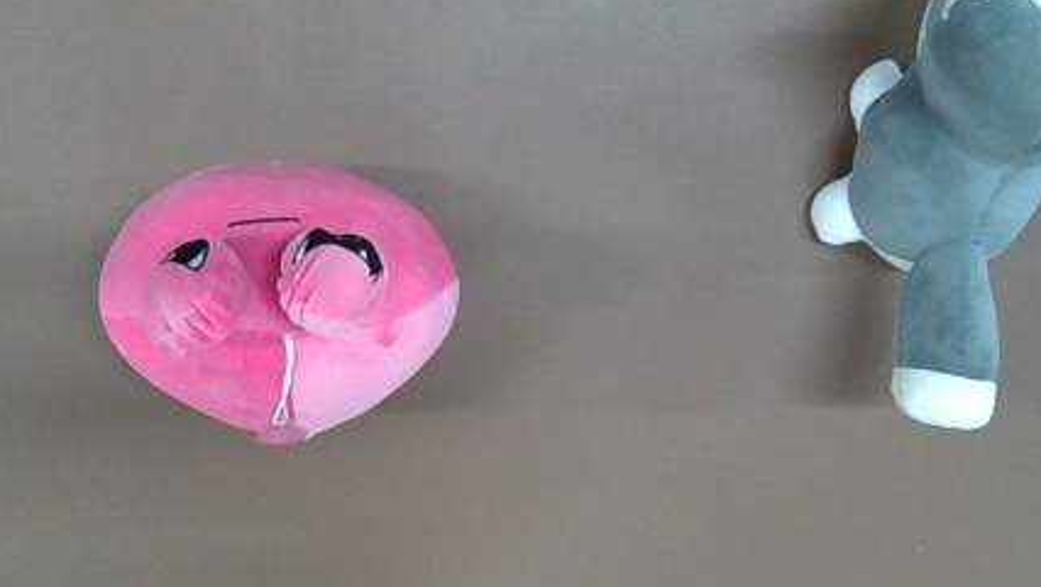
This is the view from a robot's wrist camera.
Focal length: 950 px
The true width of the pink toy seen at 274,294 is 16.8 cm.
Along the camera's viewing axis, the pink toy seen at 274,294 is 44.4 cm out.
